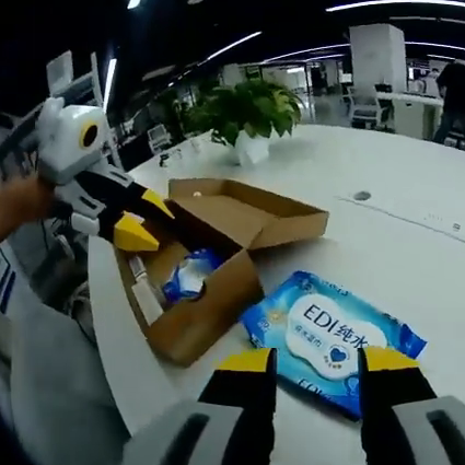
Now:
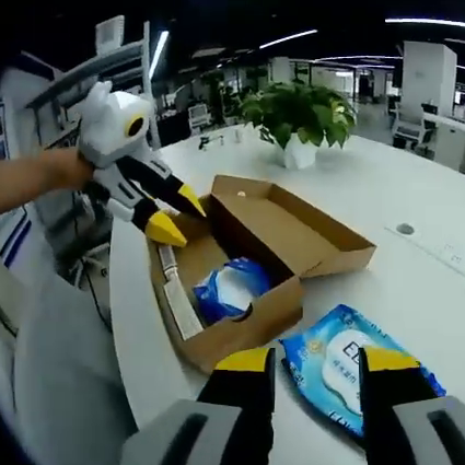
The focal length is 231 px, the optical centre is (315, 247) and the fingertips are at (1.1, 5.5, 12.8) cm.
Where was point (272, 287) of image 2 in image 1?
[222, 263]
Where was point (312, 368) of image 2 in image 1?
[275, 337]
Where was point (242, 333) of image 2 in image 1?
[201, 313]
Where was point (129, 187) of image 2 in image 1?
[91, 199]
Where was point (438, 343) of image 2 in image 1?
[408, 294]
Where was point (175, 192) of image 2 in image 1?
[139, 198]
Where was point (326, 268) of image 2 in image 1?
[273, 238]
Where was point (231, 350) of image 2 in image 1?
[196, 334]
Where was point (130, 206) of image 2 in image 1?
[94, 216]
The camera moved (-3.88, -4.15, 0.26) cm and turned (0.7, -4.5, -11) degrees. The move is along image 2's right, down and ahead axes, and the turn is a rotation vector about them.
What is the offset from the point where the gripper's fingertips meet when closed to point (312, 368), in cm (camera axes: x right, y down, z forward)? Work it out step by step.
Match in image 1: (275, 337)
Lens distortion: too large to triangulate
Depth ≈ 22.5 cm
Right of the camera ≈ -0.4 cm
Down from the camera ≈ 13.0 cm
From the fingertips = (right, down, depth) − fingertips = (-0.4, 13.0, 22.5) − (1.1, 5.5, 12.8) = (-1.5, 7.5, 9.7) cm
Would the fingertips close on that exact spot? no
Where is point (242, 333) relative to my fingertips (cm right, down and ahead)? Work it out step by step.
Match in image 1: (201, 313)
Lens distortion: large, but it has little effect on this depth
With the camera's turn undone = (201, 313) rotated by (-0.7, 4.5, 11) degrees = (212, 293)
Disparity in y = 293 − 333 = -40 px
Pixels from centre = 293 − 247 = 46 px
Depth = (focal length × move down − pixels from centre × move ahead) / disparity = (231 × (-4.15) − 46 × 0.26) / (-40) = (-958.65 − 11.96) / (-40) = -970.61 / (-40) = 24.3 cm
Right of the camera ≈ -8.5 cm
Down from the camera ≈ 9.8 cm
From the fingertips = (right, down, depth) − fingertips = (-8.5, 9.8, 24.3) − (1.1, 5.5, 12.8) = (-9.6, 4.3, 11.5) cm
Would the fingertips close on that exact spot? no
